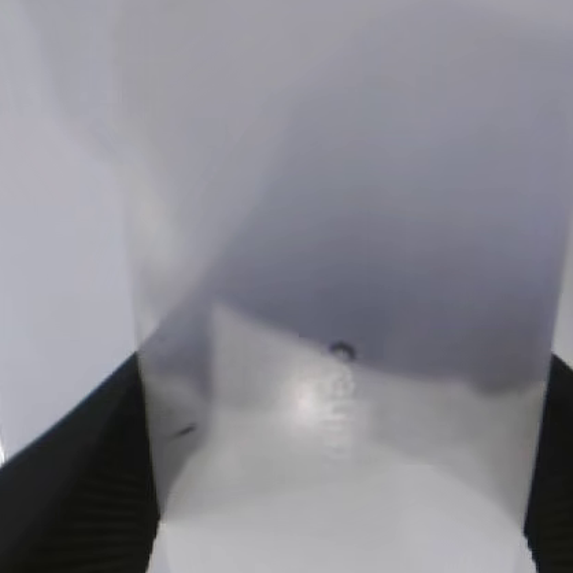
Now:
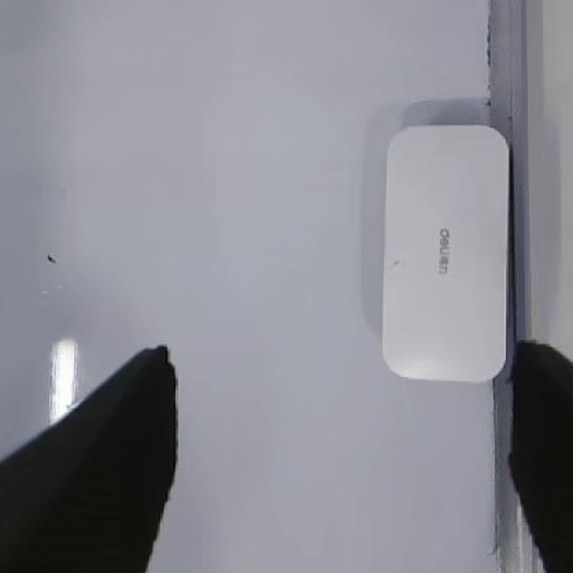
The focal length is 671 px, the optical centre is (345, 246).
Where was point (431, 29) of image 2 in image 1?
out of view
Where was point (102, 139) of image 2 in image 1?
out of view
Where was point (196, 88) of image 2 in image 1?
out of view
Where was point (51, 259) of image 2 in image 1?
out of view
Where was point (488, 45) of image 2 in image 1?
out of view
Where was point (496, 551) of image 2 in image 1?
out of view
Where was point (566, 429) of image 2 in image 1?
on the gripper
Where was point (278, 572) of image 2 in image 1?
out of view
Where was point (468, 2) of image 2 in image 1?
out of view
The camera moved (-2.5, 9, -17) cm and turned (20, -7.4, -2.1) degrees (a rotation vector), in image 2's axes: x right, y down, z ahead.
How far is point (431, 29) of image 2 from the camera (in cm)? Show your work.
Same point in image 1: out of view, so can't triangulate
Depth ~ 38.0 cm
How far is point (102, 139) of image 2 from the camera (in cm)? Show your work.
Same point in image 1: out of view, so can't triangulate
Depth ~ 41.0 cm
